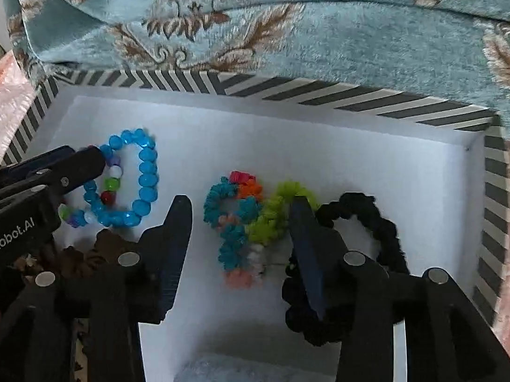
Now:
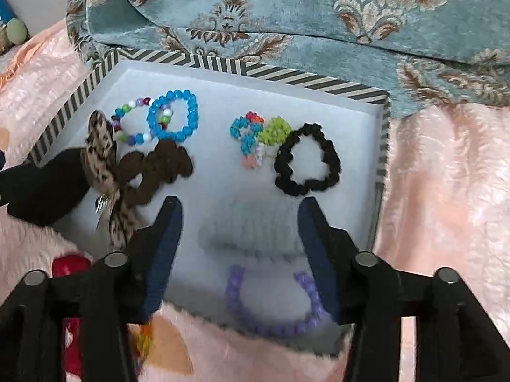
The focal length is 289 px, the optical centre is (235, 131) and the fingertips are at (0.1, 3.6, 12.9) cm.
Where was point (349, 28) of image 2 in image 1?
out of view
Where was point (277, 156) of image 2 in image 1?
[289, 269]
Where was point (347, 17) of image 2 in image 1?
out of view
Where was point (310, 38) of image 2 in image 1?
[335, 6]
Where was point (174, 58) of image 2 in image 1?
[116, 78]
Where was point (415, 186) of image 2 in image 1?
out of view
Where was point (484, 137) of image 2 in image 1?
out of view
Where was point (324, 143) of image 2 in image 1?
[379, 229]
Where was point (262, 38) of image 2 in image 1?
[252, 18]
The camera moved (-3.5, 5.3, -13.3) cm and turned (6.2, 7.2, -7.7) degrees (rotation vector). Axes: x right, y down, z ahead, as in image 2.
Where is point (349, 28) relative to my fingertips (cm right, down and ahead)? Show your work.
Same point in image 1: out of view, so can't triangulate
Depth: about 29.0 cm
Right of the camera: about 12.7 cm
Down from the camera: about -11.5 cm
Offset = (right, down, depth) - fingertips = (12.7, -11.5, 29.0) - (0.1, 3.6, 12.9) = (12.6, -15.1, 16.1) cm
Between the fingers? no
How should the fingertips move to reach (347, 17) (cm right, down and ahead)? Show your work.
Same point in image 1: out of view, so can't triangulate
Depth: about 28.5 cm
Right of the camera: about 12.4 cm
Down from the camera: about -12.7 cm
Offset = (right, down, depth) - fingertips = (12.4, -12.7, 28.5) - (0.1, 3.6, 12.9) = (12.3, -16.3, 15.6) cm
Between the fingers? no
